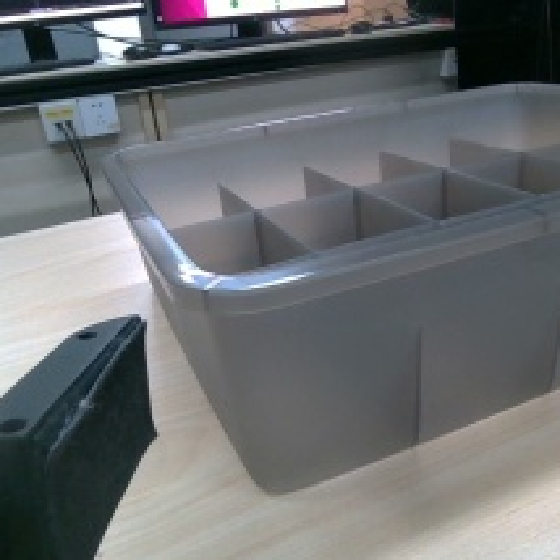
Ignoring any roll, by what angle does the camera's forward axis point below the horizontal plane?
approximately 24°
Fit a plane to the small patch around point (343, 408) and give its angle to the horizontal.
approximately 86°
